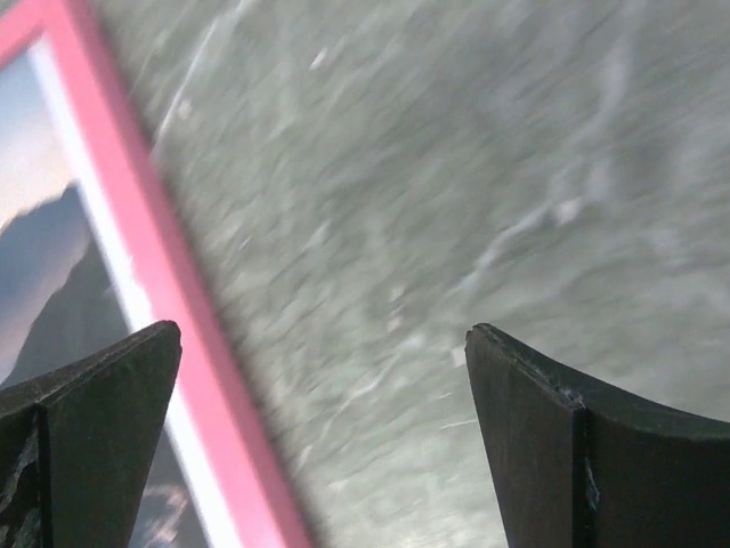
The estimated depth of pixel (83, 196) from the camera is 26.6 cm.
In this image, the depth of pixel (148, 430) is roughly 12.4 cm.
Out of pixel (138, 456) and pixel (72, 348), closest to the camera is pixel (138, 456).
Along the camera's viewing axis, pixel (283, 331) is 23.8 cm out.
